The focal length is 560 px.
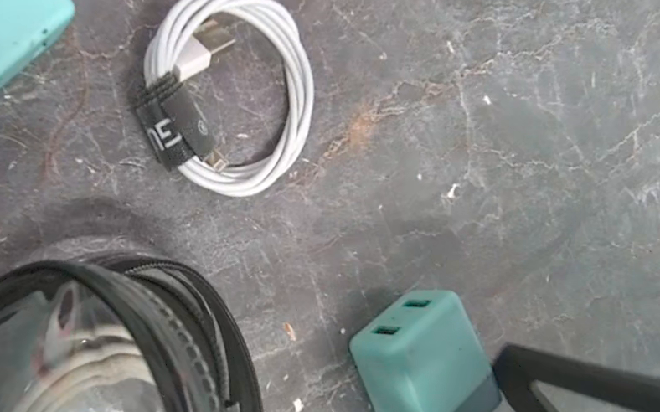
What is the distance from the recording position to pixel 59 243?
0.506 feet

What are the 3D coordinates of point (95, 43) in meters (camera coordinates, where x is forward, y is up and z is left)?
(0.168, 0.049, 0.074)

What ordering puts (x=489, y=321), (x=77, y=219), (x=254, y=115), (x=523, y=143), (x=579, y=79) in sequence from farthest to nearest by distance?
(x=579, y=79), (x=523, y=143), (x=489, y=321), (x=254, y=115), (x=77, y=219)

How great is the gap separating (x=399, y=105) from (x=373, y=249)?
5.9 centimetres

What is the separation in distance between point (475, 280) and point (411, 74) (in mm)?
89

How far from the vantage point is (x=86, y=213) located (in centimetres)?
16.1

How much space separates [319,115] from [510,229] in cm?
11.6

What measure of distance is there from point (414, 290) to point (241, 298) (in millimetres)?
76

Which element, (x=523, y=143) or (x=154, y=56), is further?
(x=523, y=143)

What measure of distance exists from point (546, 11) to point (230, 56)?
189 millimetres

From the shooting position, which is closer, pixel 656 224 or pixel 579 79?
pixel 579 79

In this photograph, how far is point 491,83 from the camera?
0.290 meters

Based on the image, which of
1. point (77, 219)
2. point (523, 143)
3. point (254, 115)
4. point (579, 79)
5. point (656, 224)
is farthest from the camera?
point (656, 224)

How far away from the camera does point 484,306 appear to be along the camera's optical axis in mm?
274

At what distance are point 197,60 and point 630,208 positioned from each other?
0.884 feet

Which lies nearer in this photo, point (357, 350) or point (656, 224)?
point (357, 350)

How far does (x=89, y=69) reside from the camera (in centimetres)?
16.6

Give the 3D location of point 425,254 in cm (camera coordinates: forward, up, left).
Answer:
(25.3, -2.0, -3.7)

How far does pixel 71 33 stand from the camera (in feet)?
0.536

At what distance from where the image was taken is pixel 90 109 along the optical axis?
16.5cm

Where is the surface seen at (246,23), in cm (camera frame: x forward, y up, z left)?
(20.7, 6.2, 3.1)

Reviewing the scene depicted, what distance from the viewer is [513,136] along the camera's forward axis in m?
0.298

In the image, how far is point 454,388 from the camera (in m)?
0.217
